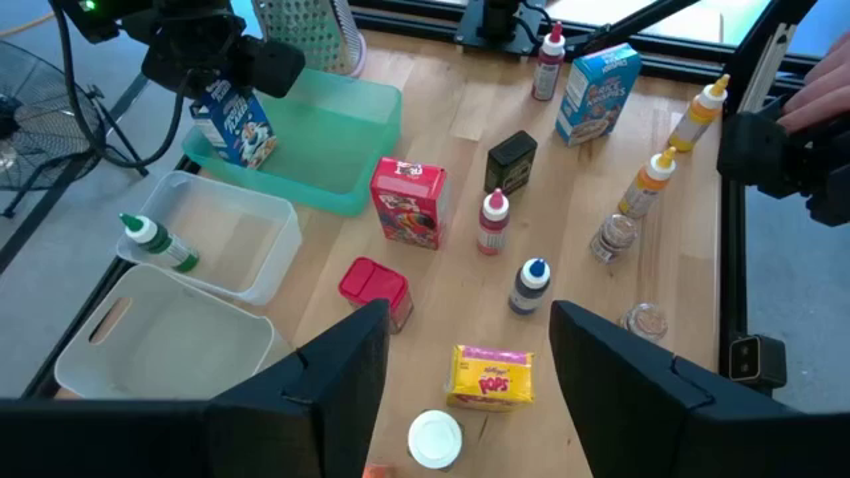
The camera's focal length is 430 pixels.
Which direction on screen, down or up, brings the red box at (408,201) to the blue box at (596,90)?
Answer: up
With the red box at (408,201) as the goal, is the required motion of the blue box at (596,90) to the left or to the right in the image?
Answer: left
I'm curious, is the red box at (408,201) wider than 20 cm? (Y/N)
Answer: N
